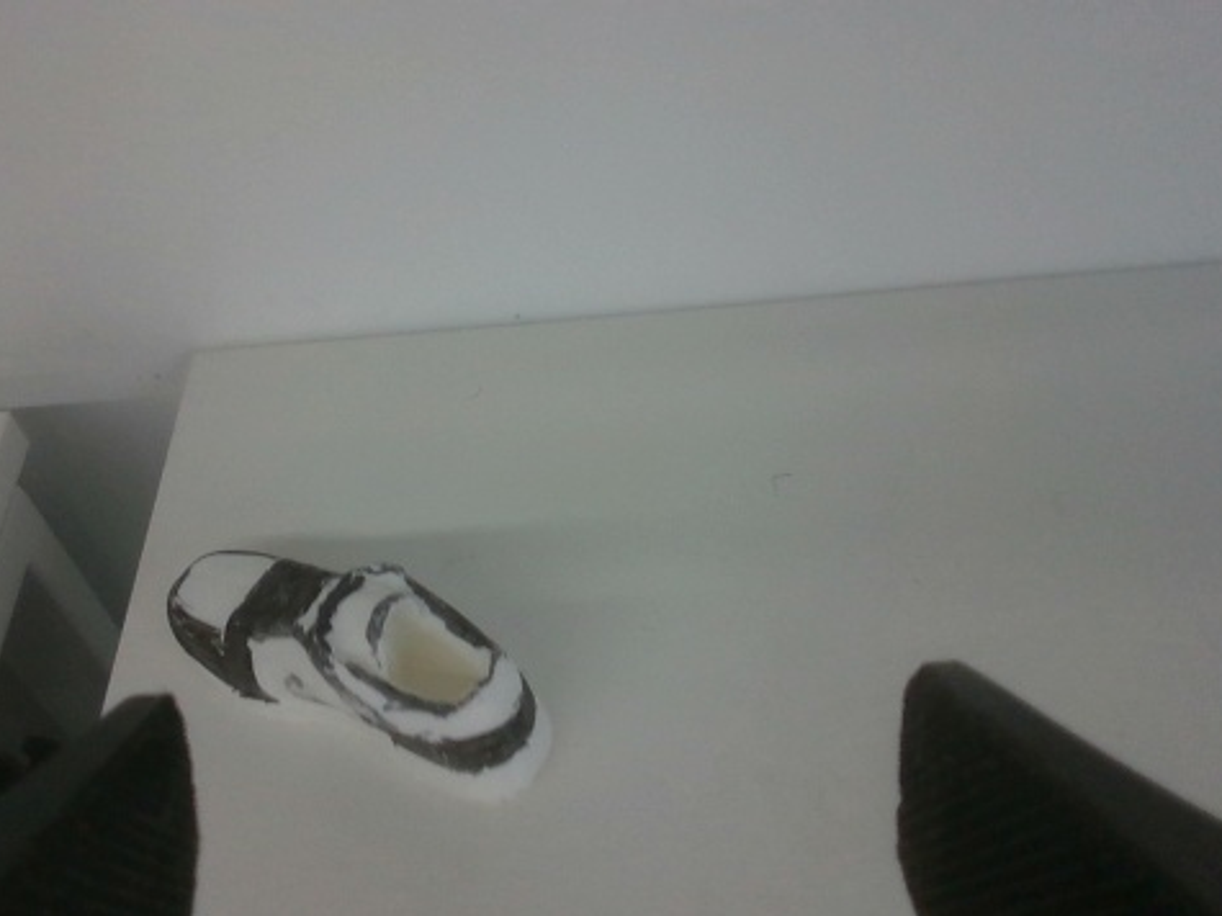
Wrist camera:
Splitting the image down the middle and listing items per half, on which half's list, left or right, does the shoe located at (361, 662) appear?
Answer:
left
Does dragging the shoe located at (361, 662) rightward take it away from the middle of the image?
Answer:
no
